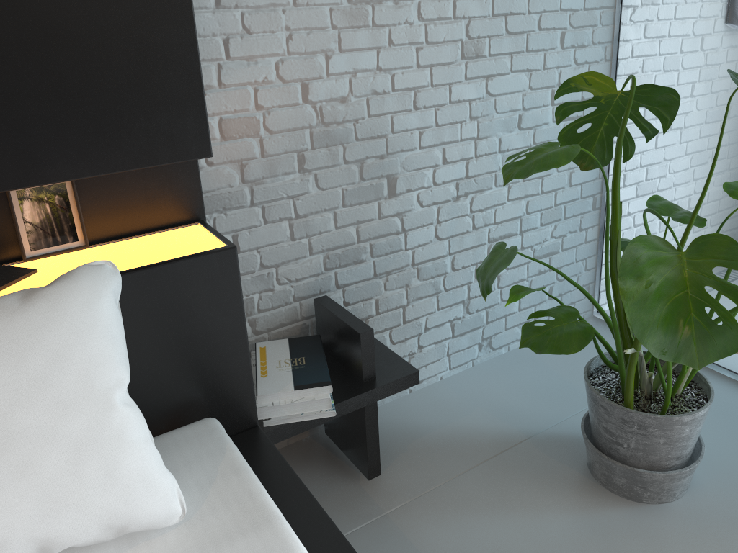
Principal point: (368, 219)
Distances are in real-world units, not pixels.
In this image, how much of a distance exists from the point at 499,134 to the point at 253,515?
54.2 inches

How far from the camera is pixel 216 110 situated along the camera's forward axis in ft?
4.97

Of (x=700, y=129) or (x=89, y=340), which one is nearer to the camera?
(x=89, y=340)

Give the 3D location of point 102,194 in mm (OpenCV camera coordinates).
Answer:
(-565, -55, 1351)

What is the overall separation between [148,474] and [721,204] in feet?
6.01

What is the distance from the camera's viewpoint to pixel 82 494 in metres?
0.92

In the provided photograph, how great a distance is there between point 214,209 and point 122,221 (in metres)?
0.24

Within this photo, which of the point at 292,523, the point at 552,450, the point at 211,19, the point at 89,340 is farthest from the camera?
the point at 552,450

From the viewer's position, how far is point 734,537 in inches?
58.8

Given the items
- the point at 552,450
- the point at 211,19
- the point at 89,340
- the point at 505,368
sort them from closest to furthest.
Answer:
the point at 89,340 → the point at 211,19 → the point at 552,450 → the point at 505,368

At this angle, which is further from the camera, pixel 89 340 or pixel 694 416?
pixel 694 416

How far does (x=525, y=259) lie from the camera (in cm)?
224

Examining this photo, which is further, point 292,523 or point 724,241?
point 292,523

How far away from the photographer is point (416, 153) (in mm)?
1868

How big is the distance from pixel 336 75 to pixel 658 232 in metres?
1.30

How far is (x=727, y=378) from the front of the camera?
6.89 feet

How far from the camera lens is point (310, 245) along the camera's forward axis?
175cm

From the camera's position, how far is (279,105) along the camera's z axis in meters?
1.60

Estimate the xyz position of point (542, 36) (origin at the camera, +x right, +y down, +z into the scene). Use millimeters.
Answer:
(550, -583, 2021)

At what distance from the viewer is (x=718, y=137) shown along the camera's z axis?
197 centimetres

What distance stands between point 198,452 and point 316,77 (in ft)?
3.06

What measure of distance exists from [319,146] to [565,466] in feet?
3.61

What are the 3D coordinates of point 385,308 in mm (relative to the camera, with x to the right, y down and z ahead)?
(52, 273, 1955)
